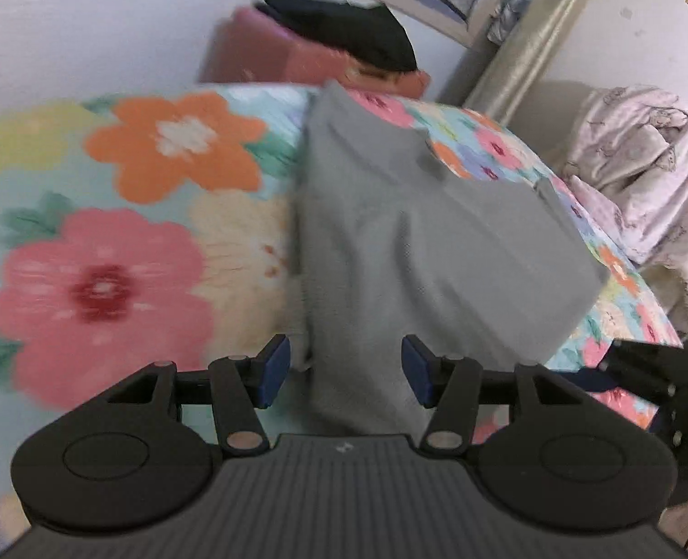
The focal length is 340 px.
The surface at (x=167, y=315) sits 7.4 in from the camera.
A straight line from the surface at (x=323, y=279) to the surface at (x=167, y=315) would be 4.4 in long.
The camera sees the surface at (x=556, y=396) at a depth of 2.9 in.
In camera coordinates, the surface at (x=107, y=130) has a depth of 9.4 in.
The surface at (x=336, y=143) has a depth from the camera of 14.6 in.
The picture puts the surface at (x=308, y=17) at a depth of 17.5 in.
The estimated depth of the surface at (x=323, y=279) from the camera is 9.7 in.
